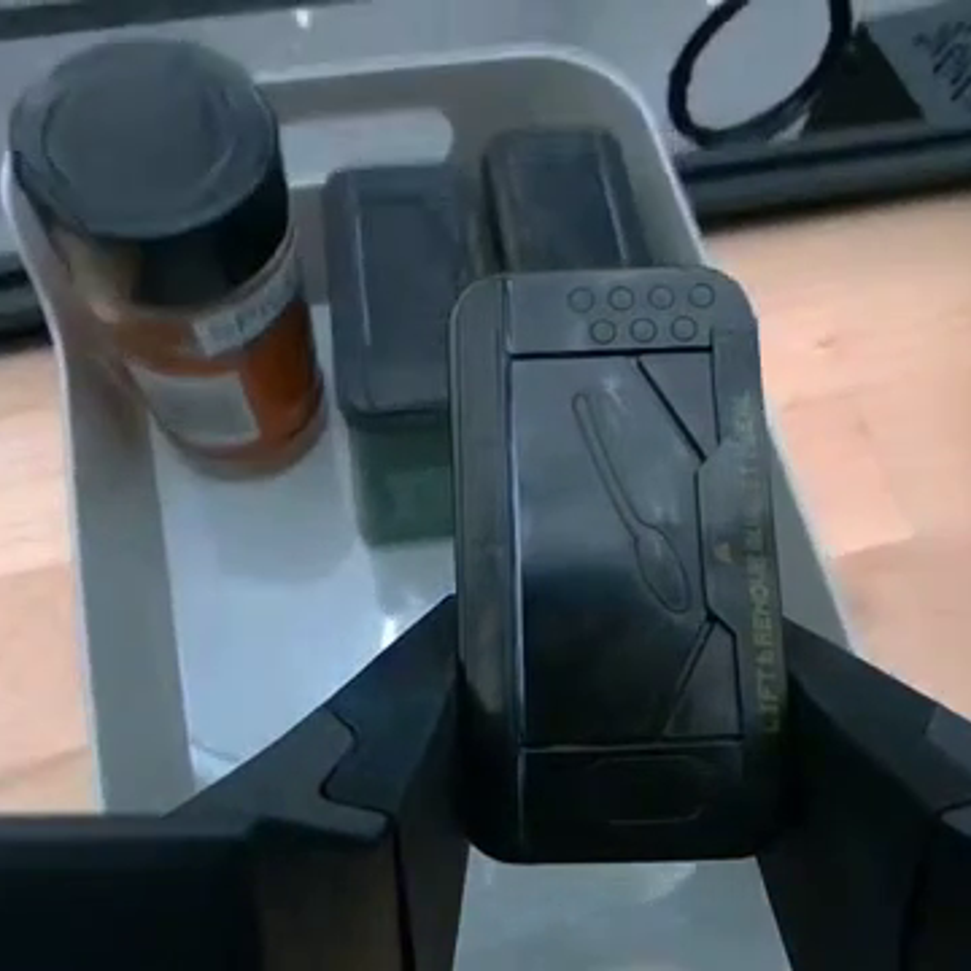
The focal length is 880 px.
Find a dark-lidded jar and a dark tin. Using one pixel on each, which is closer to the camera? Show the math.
Dark-lidded jar: at (165, 246), depth ≈ 14.4 cm
Dark tin: at (624, 551), depth ≈ 8.1 cm
Comparison: 8.1 < 14.4
Closer to the camera: dark tin
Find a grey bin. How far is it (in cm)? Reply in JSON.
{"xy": [128, 678], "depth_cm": 18.1}
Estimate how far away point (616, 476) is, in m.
0.082
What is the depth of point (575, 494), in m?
0.082
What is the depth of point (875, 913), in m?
0.065
